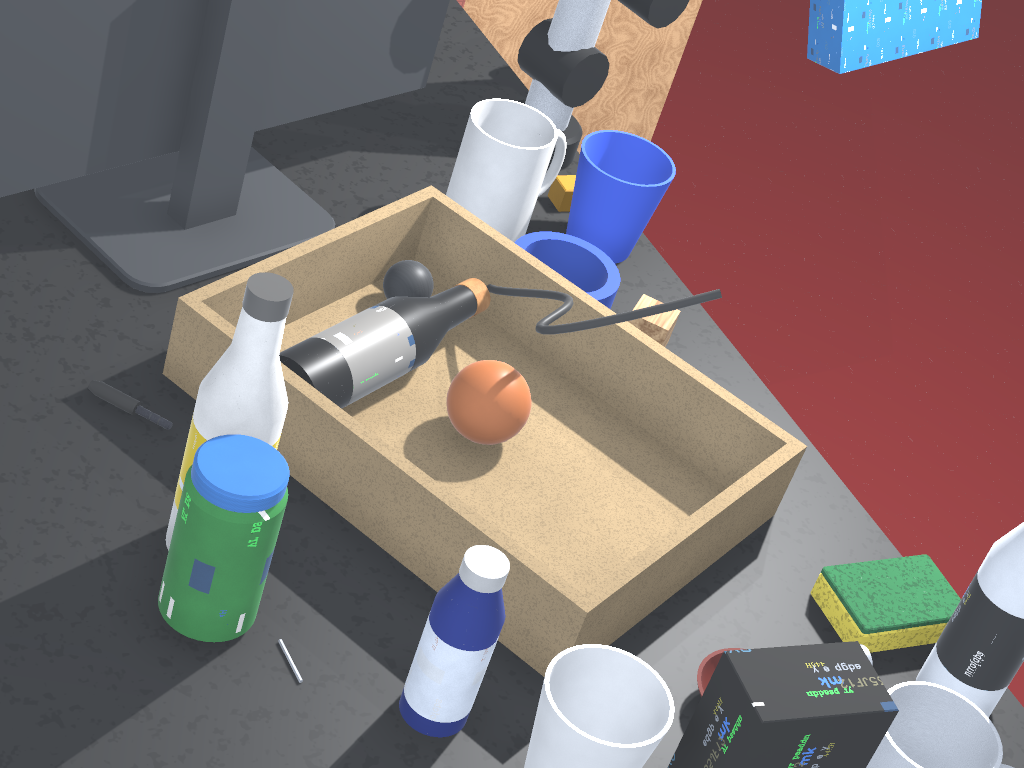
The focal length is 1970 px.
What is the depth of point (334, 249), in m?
1.59
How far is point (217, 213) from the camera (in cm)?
167.3
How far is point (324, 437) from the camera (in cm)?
143.0
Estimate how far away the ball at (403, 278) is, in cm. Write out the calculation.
True span ≈ 4.1 cm
Endpoints: (383, 280), (431, 277)
Apparent span = √((431 − 383)² + (280 − 277)²) = 48 px
Distance = focal length × true span / apparent span = 1970 × 4.1 / 48 = 168.3 cm
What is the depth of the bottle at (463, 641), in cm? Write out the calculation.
True span ≈ 4.7 cm
Endpoints: (424, 628), (492, 652)
Apparent span = √((492 − 424)² + (652 − 628)²) = 72 px
Distance = focal length × true span / apparent span = 1970 × 4.7 / 72 = 128.6 cm
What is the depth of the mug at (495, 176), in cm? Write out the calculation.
True span ≈ 11.2 cm
Endpoints: (475, 214), (532, 108)
Apparent span = √((532 − 475)² + (214 − 108)²) = 120 px
Distance = focal length × true span / apparent span = 1970 × 11.2 / 120 = 183.9 cm
